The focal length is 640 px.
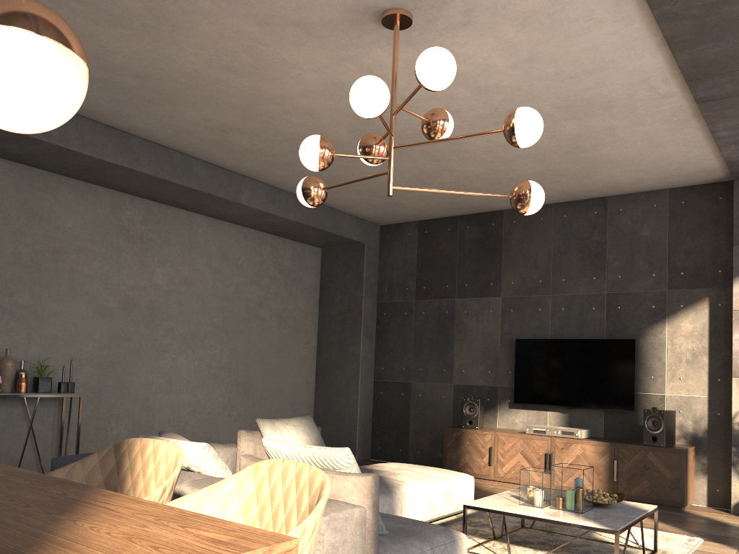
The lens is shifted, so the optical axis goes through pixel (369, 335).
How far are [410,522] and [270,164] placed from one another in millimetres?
4095

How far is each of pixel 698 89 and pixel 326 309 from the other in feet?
17.2

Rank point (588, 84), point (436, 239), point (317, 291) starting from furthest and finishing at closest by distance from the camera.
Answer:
point (317, 291) > point (436, 239) > point (588, 84)

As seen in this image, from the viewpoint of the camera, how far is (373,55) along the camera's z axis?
3.93m

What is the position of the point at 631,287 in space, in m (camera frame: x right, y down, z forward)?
(2.65, -0.49, 6.45)

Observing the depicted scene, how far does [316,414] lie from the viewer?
8407 millimetres

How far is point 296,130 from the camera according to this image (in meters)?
5.20

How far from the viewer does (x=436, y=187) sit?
6598 millimetres

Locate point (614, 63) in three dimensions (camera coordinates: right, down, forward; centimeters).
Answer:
(150, -167, 390)

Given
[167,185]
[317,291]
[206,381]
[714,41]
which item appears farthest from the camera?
[317,291]

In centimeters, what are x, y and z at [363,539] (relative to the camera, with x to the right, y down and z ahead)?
(-2, 79, 246)

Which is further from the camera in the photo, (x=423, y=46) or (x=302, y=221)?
(x=302, y=221)

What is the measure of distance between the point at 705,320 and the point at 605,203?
5.13 ft

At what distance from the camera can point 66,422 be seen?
574 centimetres

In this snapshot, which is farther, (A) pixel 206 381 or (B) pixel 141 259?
(A) pixel 206 381

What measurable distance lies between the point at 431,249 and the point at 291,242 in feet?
5.82

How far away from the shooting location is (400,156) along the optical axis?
571 centimetres

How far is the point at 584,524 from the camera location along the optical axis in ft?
11.5

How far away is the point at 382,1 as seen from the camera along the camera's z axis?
3.36m

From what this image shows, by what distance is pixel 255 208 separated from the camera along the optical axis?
6609 mm

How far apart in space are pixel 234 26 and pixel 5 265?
3049 mm

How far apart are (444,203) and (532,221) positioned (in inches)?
39.5

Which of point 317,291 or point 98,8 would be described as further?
point 317,291
